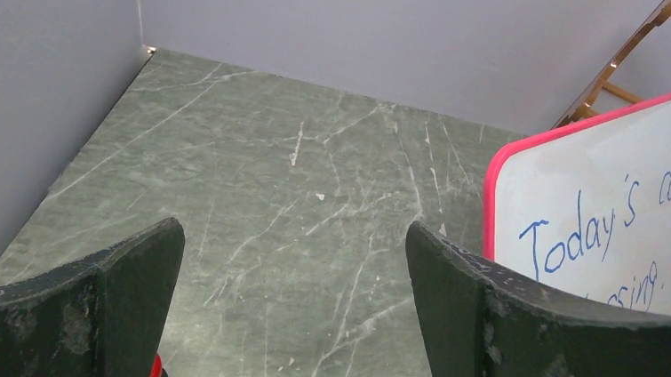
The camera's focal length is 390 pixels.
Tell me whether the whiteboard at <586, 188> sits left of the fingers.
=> no
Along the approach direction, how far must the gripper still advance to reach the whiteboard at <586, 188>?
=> approximately 10.3 centimeters
